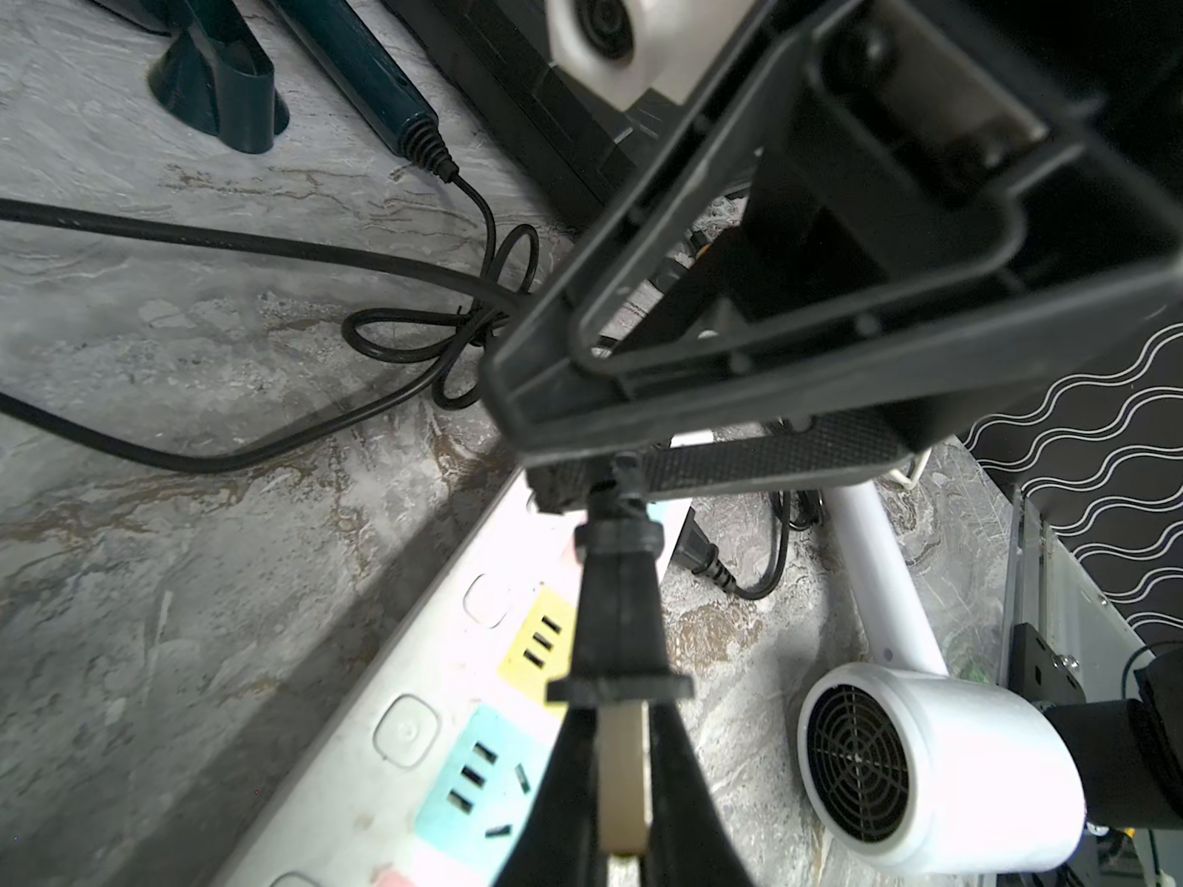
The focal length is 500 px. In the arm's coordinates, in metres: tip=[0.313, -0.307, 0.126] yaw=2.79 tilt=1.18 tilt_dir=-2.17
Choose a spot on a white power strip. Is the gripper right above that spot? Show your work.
White power strip: at (403, 802)
Going straight down, the gripper lands at: (487, 744)
Error right in the image ~ -0.021 m
Error up in the image ~ -0.013 m
Image right, in the arm's axes = (cos(yaw), sin(yaw)) = (cos(2.79), sin(2.79)) = (-0.939, 0.344)
Image up, in the arm's axes = (-sin(yaw), cos(yaw)) = (-0.344, -0.939)
Move = error right * image right + error up * image up = -0.021 * (-0.939, 0.344) + (-0.013) * (-0.344, -0.939) = (0.024, 0.005) m
Target = tip + move = (0.313, -0.307) + (0.024, 0.005) = (0.337, -0.302) m
Length of the move = sqrt(0.024**2 + 0.005**2) = 0.025 m
Lined up (within 0.02 m)? 0.025 >= 0.02, so no
